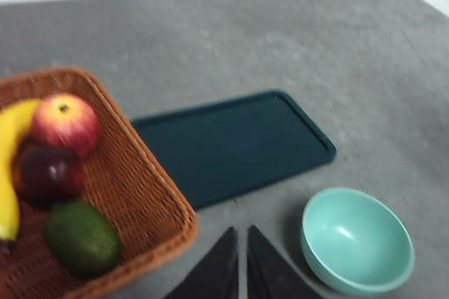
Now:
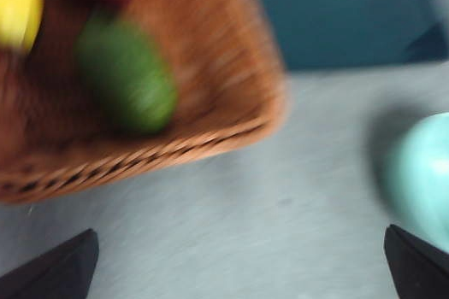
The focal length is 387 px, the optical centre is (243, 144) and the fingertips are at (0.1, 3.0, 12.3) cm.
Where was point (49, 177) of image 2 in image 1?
out of view
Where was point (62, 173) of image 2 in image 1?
out of view
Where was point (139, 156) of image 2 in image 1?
[94, 284]
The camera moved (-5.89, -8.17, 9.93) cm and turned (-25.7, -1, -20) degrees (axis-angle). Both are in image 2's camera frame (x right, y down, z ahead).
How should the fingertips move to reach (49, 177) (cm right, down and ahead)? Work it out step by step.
In image 1: out of view, so can't triangulate
Depth by eye ≈ 19.8 cm
Right of the camera ≈ -9.8 cm
Down from the camera ≈ 1.6 cm
From the fingertips = (right, down, depth) - fingertips = (-9.8, 1.6, 19.8) - (0.1, 3.0, 12.3) = (-9.9, -1.4, 7.5) cm
If I closed now, would that point be between the fingertips? no
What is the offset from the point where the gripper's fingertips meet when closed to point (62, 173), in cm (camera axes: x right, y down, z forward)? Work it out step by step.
In image 1: out of view, so can't triangulate
Depth by eye ≈ 20.0 cm
Right of the camera = (x - centre x) · depth / focal length = (62 - 243) · 20.0 / 387 = -9.4 cm
Down from the camera = (y - centre y) · depth / focal length = (173 - 144) · 20.0 / 387 = 1.5 cm
From the fingertips = (right, down, depth) - fingertips = (-9.4, 1.5, 20.0) - (0.1, 3.0, 12.3) = (-9.5, -1.5, 7.7) cm
If I closed now, would that point be between the fingertips? no
